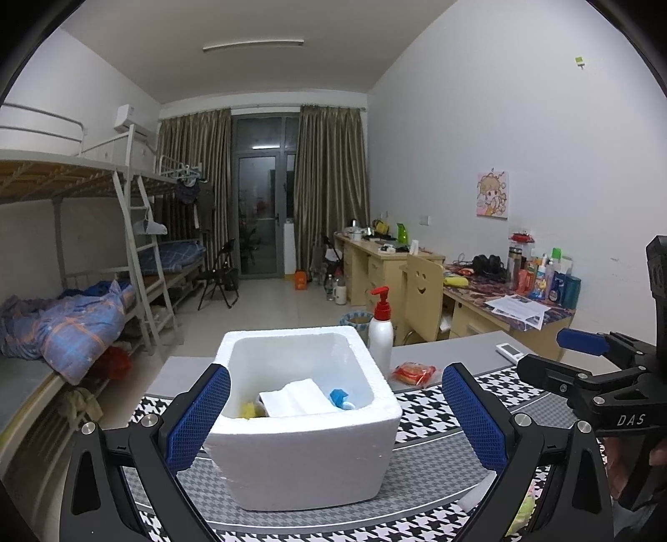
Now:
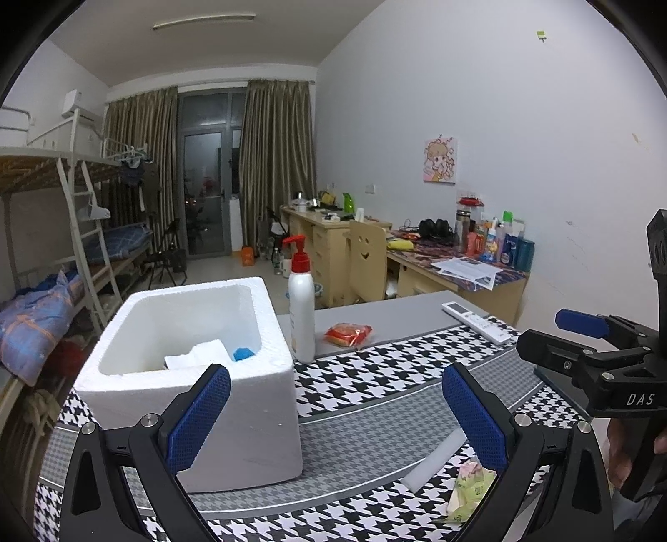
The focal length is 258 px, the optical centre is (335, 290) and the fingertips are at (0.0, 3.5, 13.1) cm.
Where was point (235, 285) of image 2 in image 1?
[331, 333]
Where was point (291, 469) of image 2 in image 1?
[370, 491]
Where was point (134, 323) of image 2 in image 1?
[234, 361]
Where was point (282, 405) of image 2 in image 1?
[386, 442]
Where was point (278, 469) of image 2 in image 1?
[360, 491]
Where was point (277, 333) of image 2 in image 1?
[384, 384]
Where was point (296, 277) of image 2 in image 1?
[379, 324]
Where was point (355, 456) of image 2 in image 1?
[421, 481]
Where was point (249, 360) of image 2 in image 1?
[367, 408]
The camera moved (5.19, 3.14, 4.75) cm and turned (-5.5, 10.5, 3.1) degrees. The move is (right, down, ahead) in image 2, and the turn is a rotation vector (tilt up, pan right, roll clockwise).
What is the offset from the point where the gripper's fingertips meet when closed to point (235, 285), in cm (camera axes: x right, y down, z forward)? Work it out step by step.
Match in image 1: (331, 333)
Lens distortion: too large to triangulate
Estimated depth ≈ 28.2 cm
Right of the camera ≈ -11.5 cm
Down from the camera ≈ -0.6 cm
Offset = (right, down, depth) - fingertips = (-11.5, -0.6, 28.2) - (0.0, 3.5, 13.1) = (-11.5, -4.1, 15.1) cm
Between the fingers? no
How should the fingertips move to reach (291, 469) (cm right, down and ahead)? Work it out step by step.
Match in image 1: (370, 491)
Lens distortion: too large to triangulate
Estimated depth ≈ 20.4 cm
Right of the camera ≈ -4.3 cm
Down from the camera ≈ 17.4 cm
Offset = (right, down, depth) - fingertips = (-4.3, 17.4, 20.4) - (0.0, 3.5, 13.1) = (-4.3, 13.9, 7.3) cm
Between the fingers? no
